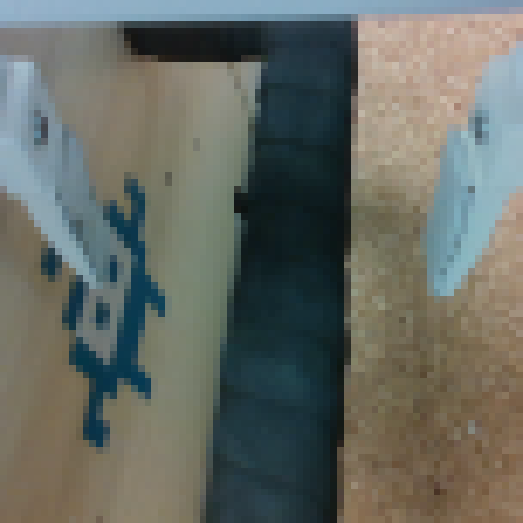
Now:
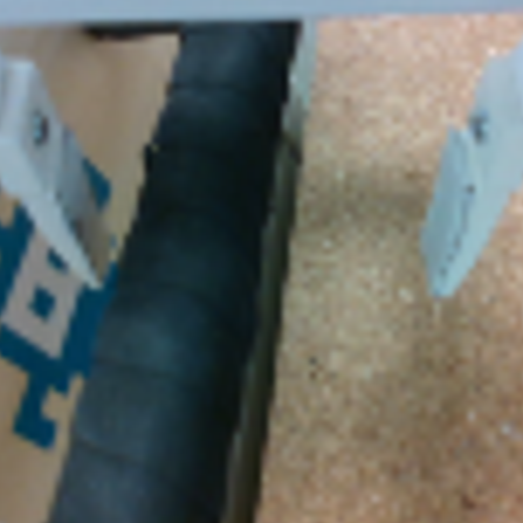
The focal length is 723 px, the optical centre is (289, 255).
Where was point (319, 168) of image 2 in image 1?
hidden
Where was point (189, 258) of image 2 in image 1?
[305, 305]
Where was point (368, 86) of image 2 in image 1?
hidden
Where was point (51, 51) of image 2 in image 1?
[107, 73]
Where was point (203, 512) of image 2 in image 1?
[331, 522]
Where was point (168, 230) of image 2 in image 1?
[283, 278]
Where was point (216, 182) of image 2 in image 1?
[318, 236]
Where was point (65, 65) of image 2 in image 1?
[116, 85]
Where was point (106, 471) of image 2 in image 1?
[261, 489]
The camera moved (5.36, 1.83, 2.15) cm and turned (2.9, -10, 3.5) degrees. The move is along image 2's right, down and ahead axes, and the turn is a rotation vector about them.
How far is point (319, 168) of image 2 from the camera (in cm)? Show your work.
Same point in image 1: hidden, so can't triangulate
Depth by eye ~ 35.8 cm
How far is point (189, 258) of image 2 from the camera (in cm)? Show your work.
Same point in image 1: (305, 305)
Lens distortion: small
With the camera's turn undone = (305, 305) rotated by (-2.9, 10, -3.5) degrees = (438, 338)
Parallax in x = 438 - 189 = 249 px
Pixels from centre = 438 - 289 = 149 px
Depth = (focal length * move right - pixels from centre * move ahead) / parallax = (723 * 5.36 - 149 * 2.15) / 249 = (3875.28 - 320.35) / 249 = 3554.93 / 249 = 14.3 cm
